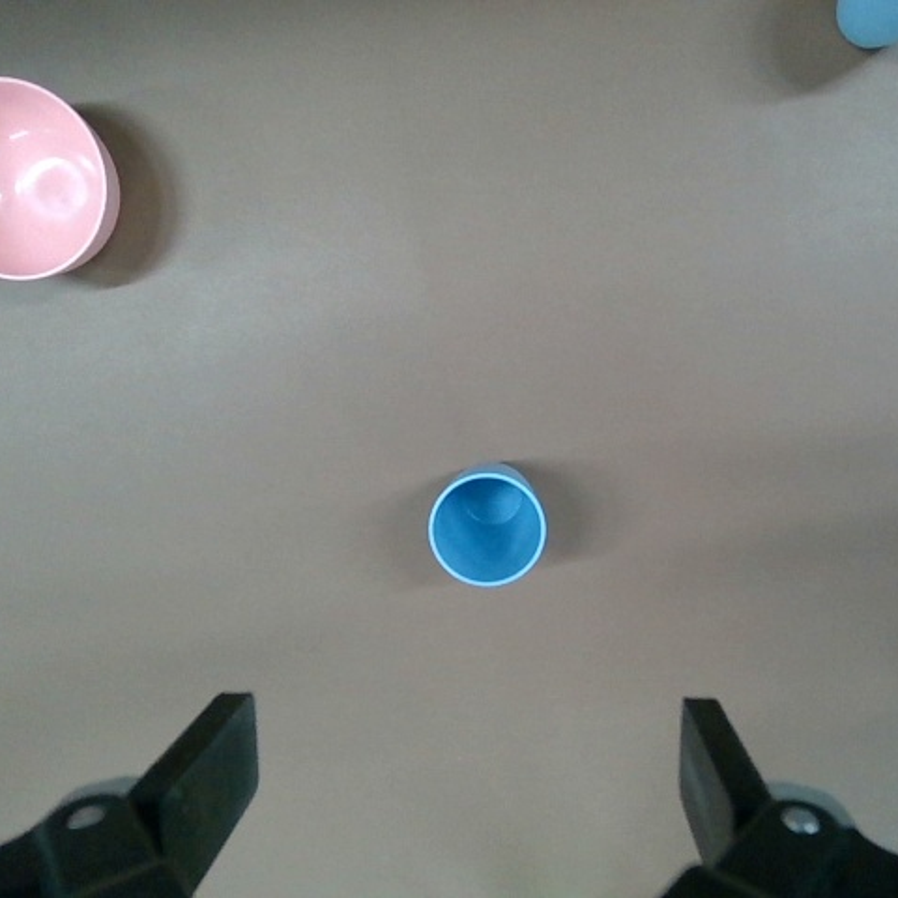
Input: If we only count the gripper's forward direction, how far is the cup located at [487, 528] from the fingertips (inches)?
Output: That'd be 16.3 inches.
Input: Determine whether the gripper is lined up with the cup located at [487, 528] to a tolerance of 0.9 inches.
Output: no
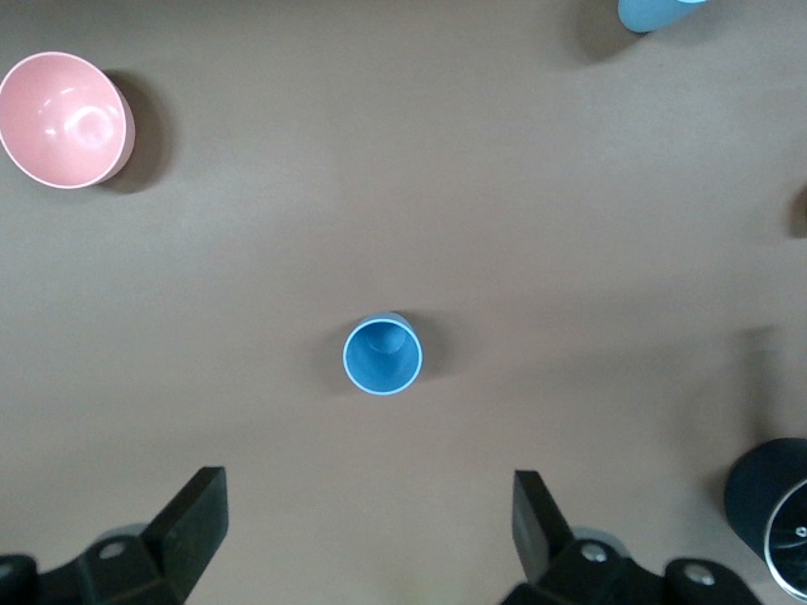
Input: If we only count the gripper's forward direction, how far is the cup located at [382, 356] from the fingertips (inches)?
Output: That'd be 16.3 inches.
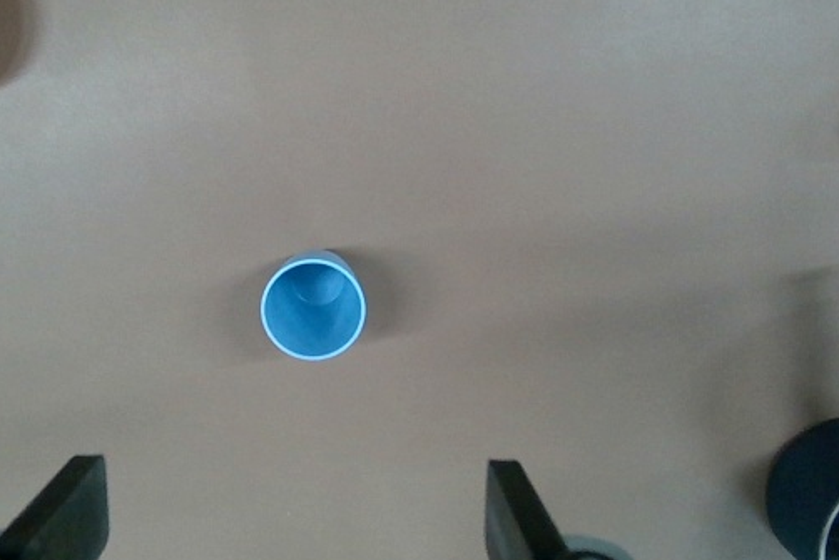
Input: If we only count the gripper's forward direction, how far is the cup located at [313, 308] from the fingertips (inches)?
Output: That'd be 16.3 inches.
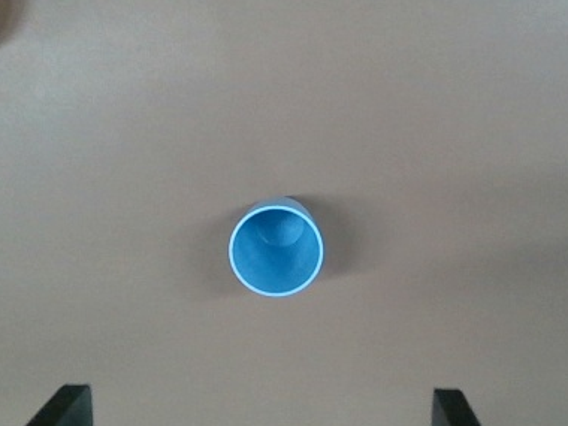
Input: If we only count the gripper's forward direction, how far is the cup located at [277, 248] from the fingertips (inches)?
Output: That'd be 16.3 inches.
